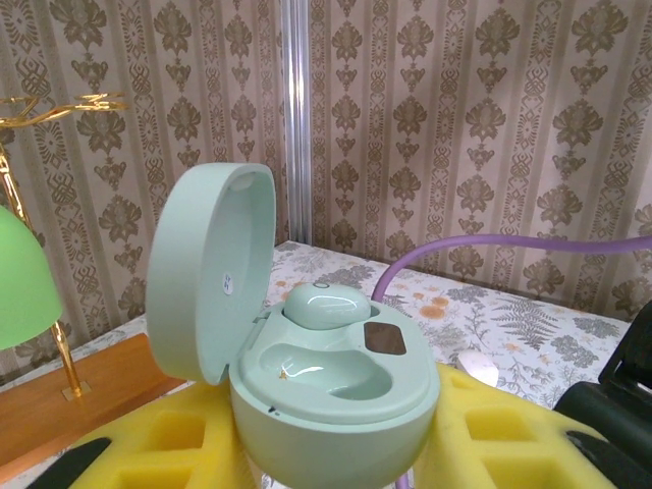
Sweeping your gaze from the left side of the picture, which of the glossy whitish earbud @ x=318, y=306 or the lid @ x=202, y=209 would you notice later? the glossy whitish earbud
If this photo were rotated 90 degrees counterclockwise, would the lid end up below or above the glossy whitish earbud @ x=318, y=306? below
